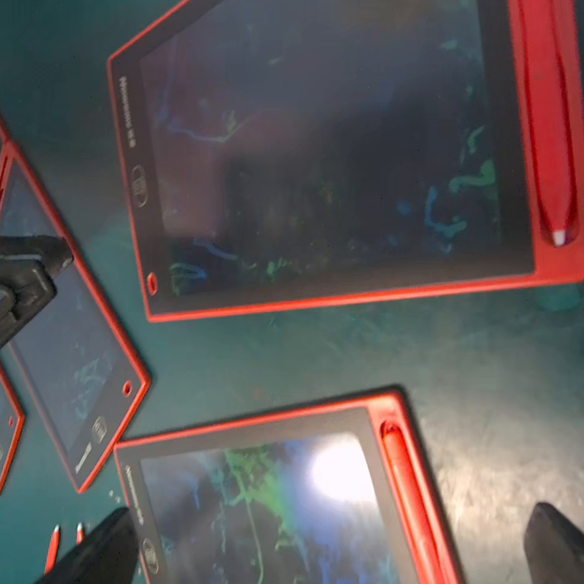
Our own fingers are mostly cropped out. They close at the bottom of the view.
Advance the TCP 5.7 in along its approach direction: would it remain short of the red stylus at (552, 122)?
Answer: no
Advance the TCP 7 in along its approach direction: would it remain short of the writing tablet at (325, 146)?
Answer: no
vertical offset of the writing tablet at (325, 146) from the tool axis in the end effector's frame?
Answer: 2.7 in up
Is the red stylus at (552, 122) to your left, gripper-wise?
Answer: no
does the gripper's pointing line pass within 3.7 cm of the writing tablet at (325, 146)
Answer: no
